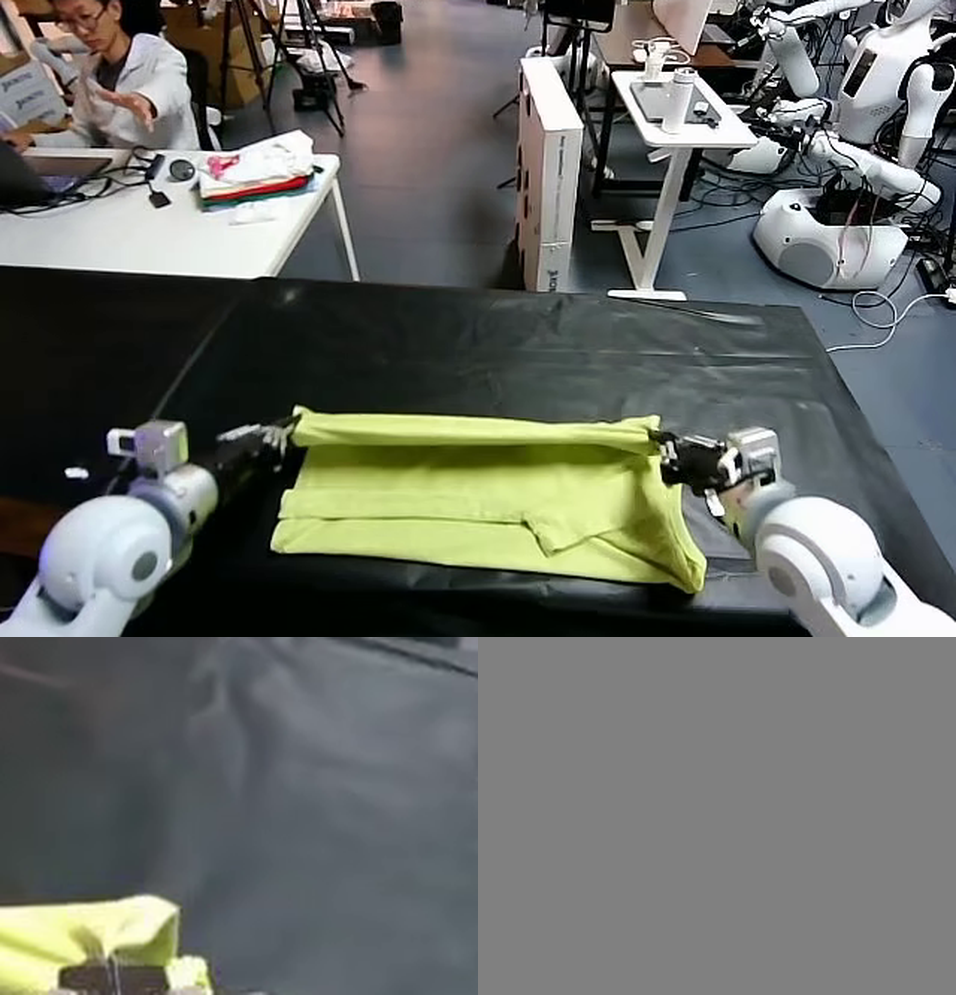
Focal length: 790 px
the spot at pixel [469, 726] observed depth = 48 centimetres
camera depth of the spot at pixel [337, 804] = 41 centimetres
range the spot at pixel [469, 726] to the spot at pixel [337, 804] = 11 centimetres
